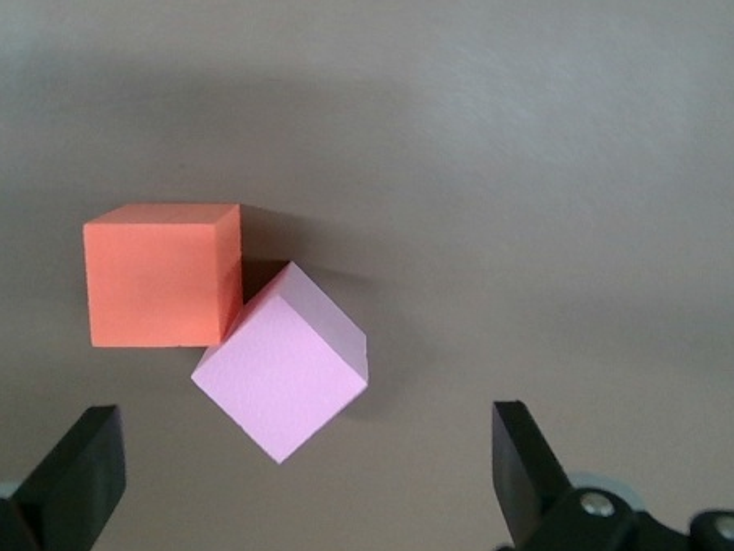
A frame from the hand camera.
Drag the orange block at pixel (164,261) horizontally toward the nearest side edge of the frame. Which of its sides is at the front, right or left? left
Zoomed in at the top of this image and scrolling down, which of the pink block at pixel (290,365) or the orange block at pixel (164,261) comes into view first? the orange block
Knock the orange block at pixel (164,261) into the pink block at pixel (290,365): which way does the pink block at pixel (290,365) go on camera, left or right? right
